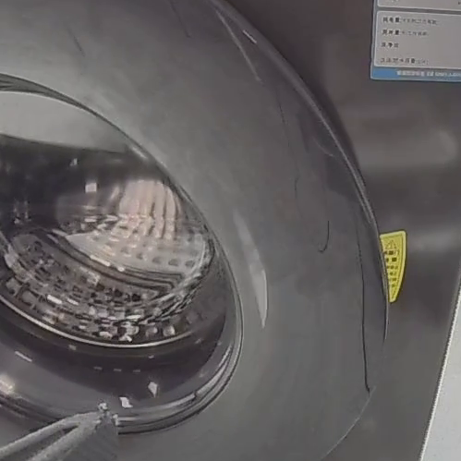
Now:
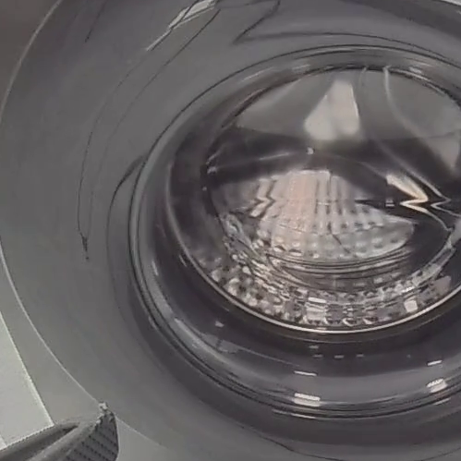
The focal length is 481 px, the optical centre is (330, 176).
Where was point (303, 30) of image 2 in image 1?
out of view
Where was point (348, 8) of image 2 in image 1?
out of view
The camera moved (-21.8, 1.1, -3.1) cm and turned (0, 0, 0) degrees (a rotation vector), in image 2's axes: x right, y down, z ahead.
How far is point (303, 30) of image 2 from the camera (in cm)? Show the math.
Match in image 1: out of view, so can't triangulate
Estimated depth ≈ 24.6 cm
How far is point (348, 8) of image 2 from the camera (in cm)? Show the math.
Match in image 1: out of view, so can't triangulate
Estimated depth ≈ 23.7 cm
